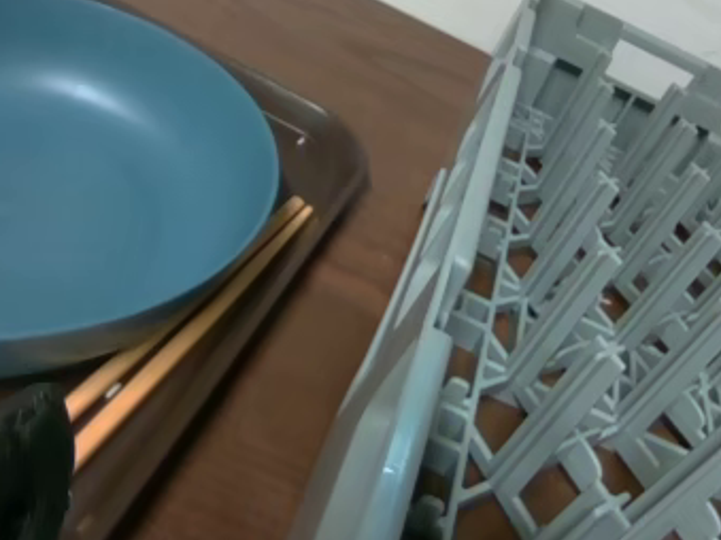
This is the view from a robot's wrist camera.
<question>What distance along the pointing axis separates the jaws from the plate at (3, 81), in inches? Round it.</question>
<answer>9 in</answer>
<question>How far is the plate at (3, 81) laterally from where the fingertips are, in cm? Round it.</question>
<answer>left by 20 cm</answer>
